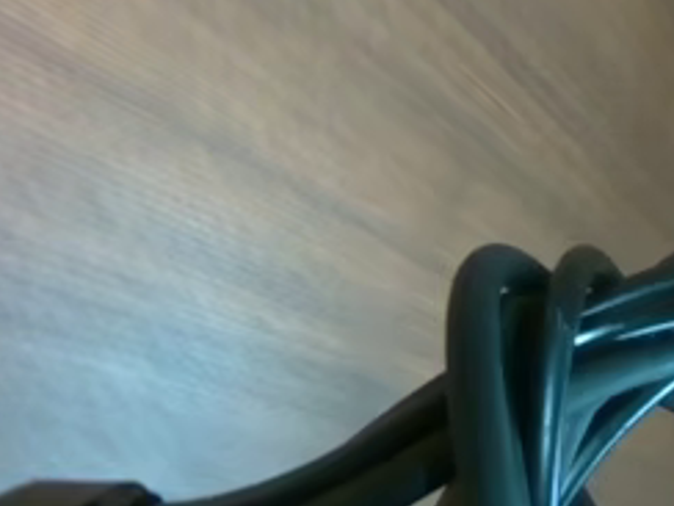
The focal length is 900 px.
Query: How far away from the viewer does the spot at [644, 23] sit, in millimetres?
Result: 494 millimetres
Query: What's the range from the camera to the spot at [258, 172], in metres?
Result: 0.310 metres
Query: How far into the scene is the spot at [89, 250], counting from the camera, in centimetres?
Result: 27.2 centimetres
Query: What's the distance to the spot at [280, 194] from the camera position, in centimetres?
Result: 31.8 centimetres
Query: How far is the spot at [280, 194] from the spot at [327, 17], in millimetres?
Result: 65 millimetres
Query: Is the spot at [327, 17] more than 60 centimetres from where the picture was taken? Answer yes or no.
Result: no
